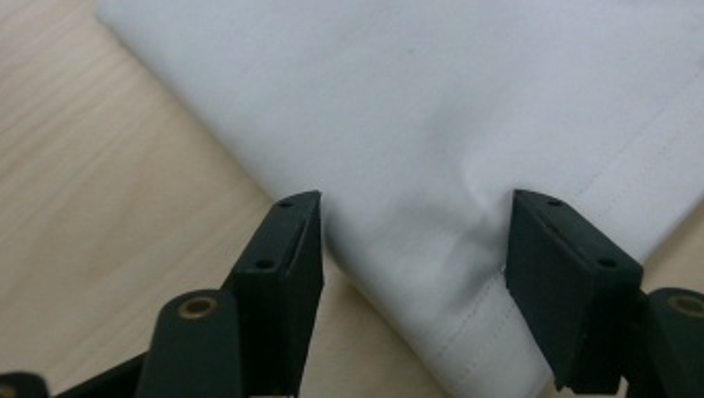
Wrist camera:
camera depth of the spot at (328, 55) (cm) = 13.1
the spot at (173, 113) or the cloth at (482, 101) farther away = spot at (173, 113)
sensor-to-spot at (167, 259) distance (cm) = 13.4
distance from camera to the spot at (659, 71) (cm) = 11.0
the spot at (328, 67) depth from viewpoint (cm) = 13.0
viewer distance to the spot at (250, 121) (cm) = 13.0
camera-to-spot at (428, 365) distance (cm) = 10.8
